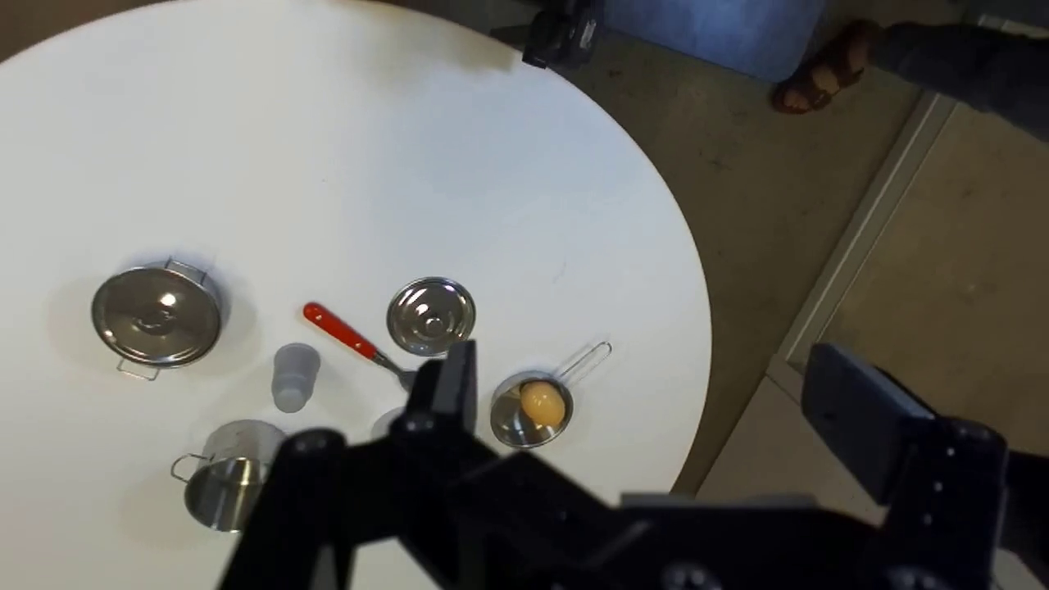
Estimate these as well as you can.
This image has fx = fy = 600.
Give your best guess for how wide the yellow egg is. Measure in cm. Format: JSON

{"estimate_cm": 4.8}

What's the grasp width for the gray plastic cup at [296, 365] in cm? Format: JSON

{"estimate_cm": 3.9}

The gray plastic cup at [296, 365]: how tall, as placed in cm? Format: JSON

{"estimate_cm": 6.5}

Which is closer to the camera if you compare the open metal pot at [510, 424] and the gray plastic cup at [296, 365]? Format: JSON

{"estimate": "gray plastic cup"}

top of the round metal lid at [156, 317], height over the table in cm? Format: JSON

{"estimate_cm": 4.2}

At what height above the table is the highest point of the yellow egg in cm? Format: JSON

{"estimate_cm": 3.5}

